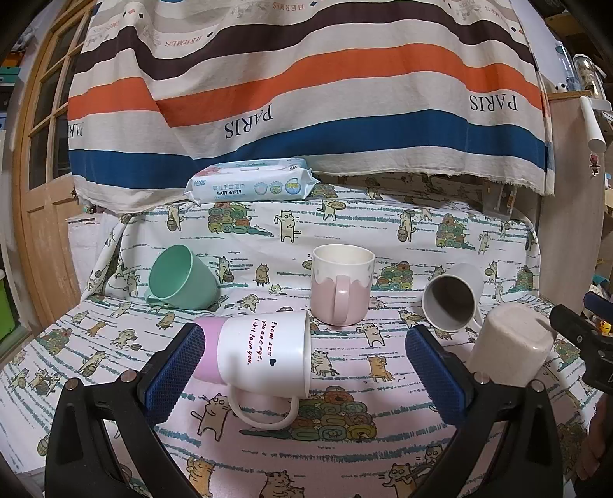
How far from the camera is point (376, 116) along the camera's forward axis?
1.186 ft

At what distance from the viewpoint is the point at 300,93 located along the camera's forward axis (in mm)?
367

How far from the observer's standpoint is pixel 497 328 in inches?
4.82

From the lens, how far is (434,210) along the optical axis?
1.246 ft

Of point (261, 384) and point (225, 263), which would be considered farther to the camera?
point (225, 263)

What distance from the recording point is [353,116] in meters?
0.369

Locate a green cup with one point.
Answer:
[182,282]

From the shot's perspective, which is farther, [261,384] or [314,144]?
[314,144]

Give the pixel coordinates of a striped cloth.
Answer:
(304,81)

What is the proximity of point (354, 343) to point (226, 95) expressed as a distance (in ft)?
1.504

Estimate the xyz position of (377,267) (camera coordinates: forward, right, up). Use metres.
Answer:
(0.403, 0.123, -0.031)

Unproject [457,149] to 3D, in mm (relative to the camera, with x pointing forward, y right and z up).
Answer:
(325, 259, 172)

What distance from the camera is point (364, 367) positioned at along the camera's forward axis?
0.229m

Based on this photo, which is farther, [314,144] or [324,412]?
[314,144]

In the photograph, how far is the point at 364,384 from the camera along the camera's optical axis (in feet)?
0.665

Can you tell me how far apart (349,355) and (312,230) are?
0.196 meters

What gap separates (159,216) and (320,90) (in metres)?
0.359

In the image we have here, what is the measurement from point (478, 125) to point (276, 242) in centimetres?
47.0

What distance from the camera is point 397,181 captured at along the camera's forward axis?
0.513m
